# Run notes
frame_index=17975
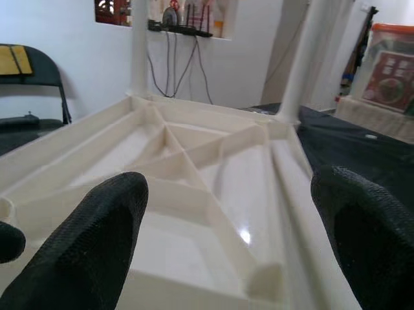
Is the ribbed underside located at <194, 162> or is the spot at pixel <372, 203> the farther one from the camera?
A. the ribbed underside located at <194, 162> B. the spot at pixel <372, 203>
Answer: A. the ribbed underside located at <194, 162>
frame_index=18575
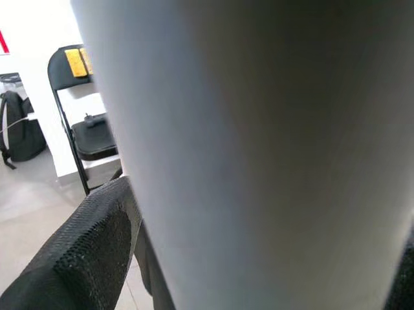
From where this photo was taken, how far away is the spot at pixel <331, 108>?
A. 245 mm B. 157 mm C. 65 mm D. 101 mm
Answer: C. 65 mm
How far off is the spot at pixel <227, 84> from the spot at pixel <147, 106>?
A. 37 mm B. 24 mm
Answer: B. 24 mm
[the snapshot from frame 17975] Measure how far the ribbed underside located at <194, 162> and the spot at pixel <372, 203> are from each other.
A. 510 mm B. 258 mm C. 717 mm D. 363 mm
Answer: B. 258 mm
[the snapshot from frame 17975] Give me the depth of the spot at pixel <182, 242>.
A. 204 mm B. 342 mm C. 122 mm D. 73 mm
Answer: A. 204 mm
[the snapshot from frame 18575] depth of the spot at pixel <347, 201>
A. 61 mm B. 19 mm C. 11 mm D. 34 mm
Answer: A. 61 mm
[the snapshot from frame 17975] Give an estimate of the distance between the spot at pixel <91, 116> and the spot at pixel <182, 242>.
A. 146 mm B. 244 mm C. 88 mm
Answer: B. 244 mm
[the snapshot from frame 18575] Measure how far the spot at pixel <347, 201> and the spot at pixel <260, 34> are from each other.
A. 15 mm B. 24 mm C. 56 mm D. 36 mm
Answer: C. 56 mm
